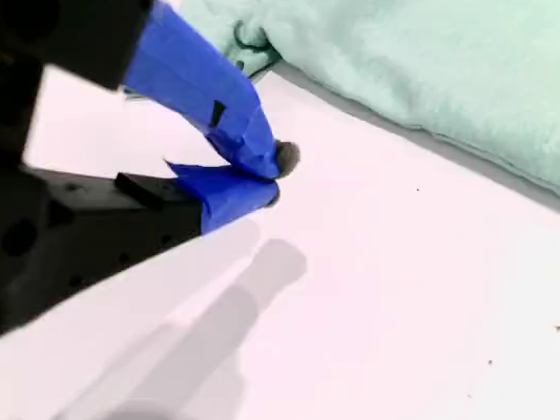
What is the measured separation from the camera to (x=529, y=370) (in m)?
0.10

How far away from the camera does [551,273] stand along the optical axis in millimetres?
108

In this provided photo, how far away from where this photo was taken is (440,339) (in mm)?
108

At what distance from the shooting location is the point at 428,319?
0.11 m

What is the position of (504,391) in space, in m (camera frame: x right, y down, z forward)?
(0.049, 0.043, 0.096)

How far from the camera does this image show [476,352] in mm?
103

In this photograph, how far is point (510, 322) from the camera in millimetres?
104

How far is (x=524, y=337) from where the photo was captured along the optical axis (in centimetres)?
10.1

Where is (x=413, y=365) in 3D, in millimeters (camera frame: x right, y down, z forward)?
(32, 41, 107)

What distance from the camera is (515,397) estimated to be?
9.5 cm

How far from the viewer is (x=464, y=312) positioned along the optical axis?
0.11 metres
